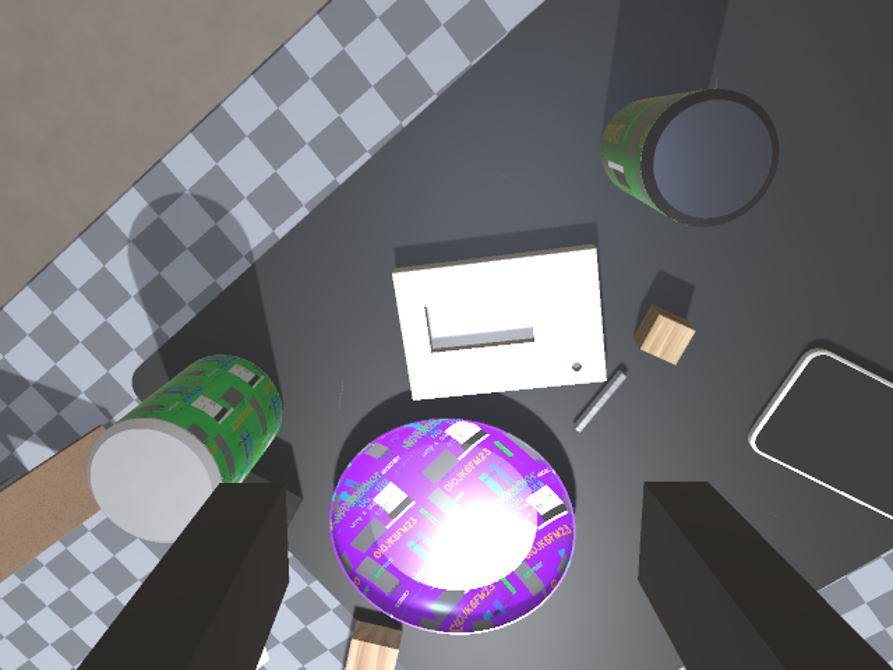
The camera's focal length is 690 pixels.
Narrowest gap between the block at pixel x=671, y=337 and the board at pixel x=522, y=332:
0.020 meters
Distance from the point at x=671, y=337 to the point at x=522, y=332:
0.088 meters
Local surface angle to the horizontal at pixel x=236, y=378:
90 deg
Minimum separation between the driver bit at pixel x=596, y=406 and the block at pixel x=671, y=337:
0.022 meters
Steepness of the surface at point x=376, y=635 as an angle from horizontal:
90 deg
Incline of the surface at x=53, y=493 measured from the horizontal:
48 deg
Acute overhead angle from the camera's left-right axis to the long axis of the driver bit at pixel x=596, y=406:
56 deg
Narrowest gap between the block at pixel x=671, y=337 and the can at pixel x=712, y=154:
0.067 meters
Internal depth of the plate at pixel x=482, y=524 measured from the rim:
0.016 meters
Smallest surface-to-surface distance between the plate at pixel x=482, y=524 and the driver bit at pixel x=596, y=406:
0.027 meters
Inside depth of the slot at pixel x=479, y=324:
0.008 meters
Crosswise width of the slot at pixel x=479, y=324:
0.030 meters
